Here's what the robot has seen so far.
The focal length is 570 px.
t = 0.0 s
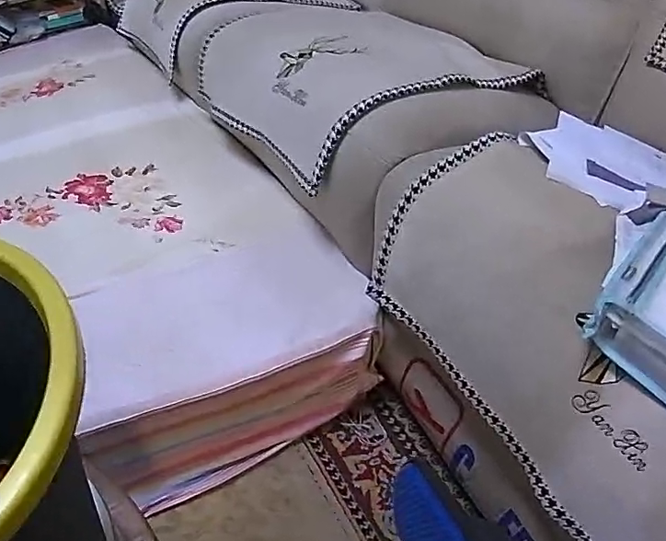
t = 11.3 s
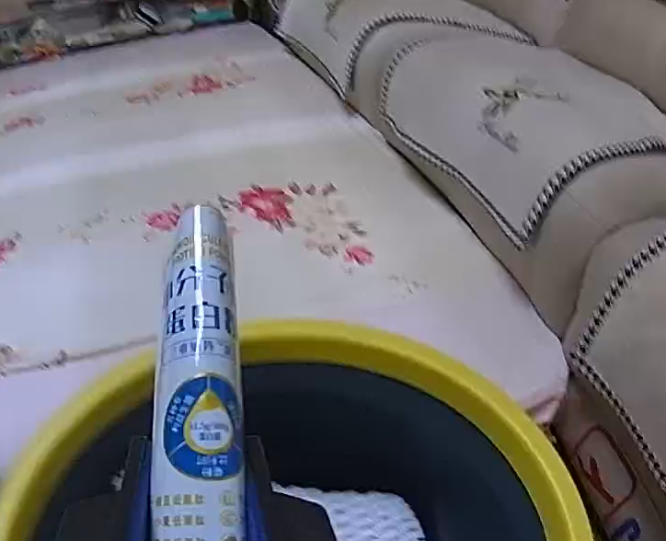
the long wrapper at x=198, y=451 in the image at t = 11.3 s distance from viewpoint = 10 cm
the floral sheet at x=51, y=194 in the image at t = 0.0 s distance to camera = 112 cm
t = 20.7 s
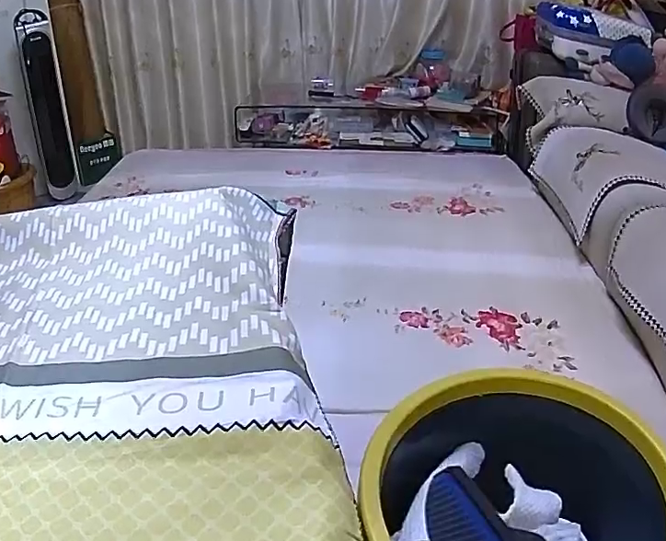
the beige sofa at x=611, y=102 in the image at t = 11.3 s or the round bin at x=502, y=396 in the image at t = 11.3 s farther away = the beige sofa
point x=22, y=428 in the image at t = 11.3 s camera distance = 70 cm
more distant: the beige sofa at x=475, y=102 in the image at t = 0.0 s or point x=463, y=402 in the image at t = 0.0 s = the beige sofa at x=475, y=102 in the image at t = 0.0 s
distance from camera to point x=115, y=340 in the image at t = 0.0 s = 82 cm
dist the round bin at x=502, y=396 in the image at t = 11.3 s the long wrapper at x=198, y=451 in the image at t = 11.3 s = 17 cm
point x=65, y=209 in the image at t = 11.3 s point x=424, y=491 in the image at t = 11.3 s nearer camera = point x=424, y=491 in the image at t = 11.3 s
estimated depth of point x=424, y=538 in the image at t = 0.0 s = 10 cm
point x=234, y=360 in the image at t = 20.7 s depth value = 36 cm
